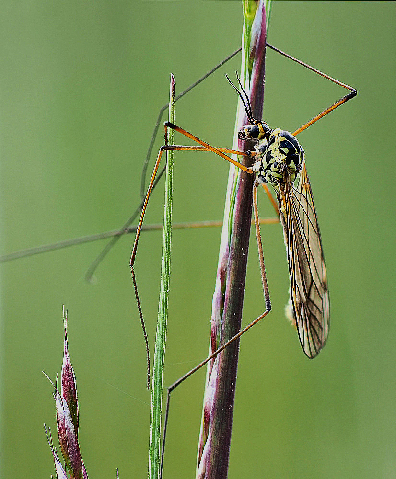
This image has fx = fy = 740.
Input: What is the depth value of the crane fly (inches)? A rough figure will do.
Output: 2
